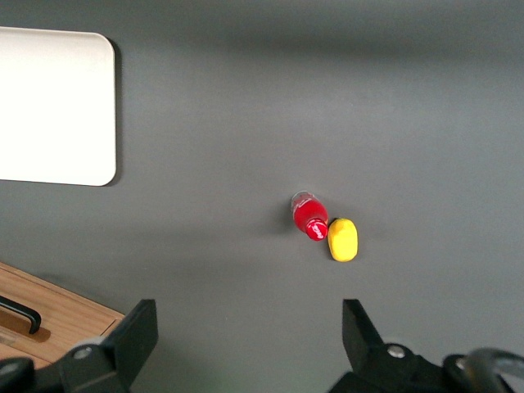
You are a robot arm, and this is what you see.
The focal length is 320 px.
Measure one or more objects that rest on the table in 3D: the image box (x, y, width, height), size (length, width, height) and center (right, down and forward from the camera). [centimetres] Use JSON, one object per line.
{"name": "red bottle", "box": [291, 192, 37, 49], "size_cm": [4.3, 4.2, 18.5], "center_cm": [6.9, 1.8, 49.4]}

